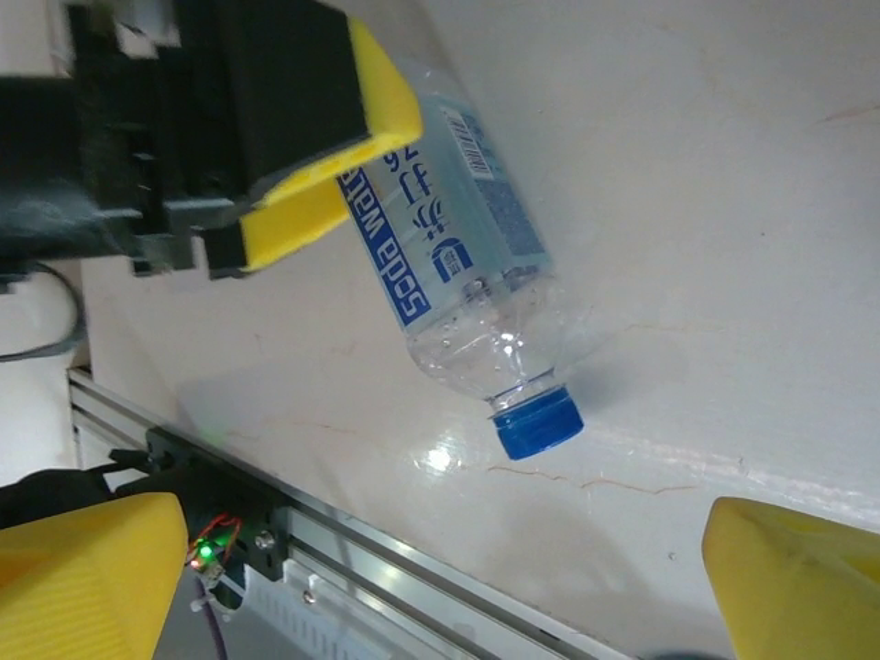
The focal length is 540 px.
How far the fingers are from the blue cap (centimetres)? Digits only.
11.7
Measure how far the bottle sits above or below the gripper's centerline in the wrist view. [centimetres]
up 1.1
How far should the hand move laterally to line up with the bottle (centimetres)?
right 0.5
